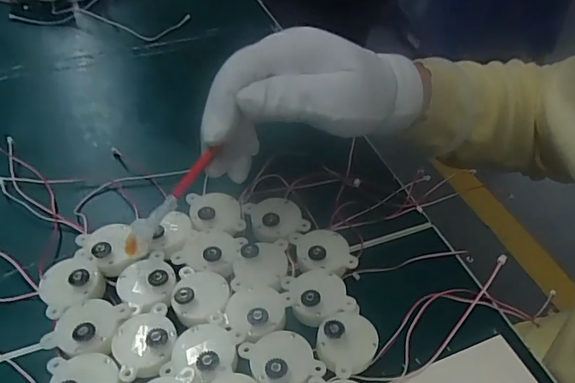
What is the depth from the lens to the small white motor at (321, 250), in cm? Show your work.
Edge pixels: (295, 251), (358, 258)
Actual size parallel to the image plane: about 3.8 cm
Size in the image = sqrt((358 - 295)^2 + (258 - 251)^2) = 63 px
Focal length: about 490 px
Distance from the camera = focal length * actual size / size in the image = 490 * 3.8 / 63 = 29.6 cm
